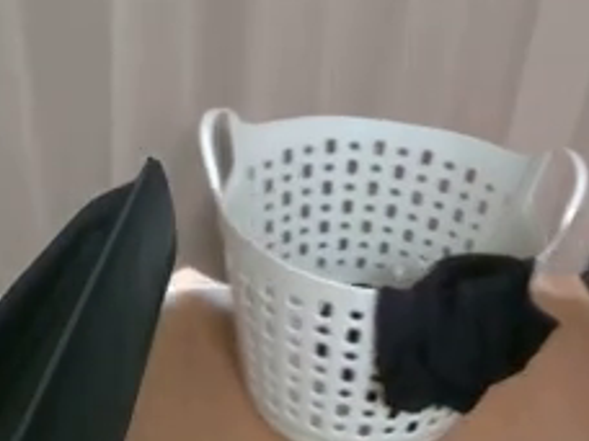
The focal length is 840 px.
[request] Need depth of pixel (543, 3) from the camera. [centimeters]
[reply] 109.0 cm from the camera.
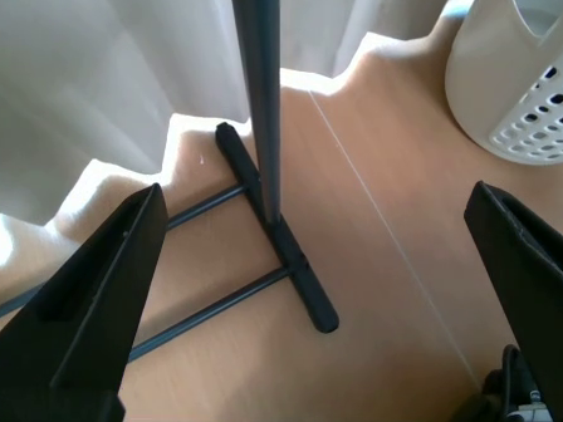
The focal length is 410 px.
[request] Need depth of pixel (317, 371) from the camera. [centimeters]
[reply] 67.6 cm from the camera.
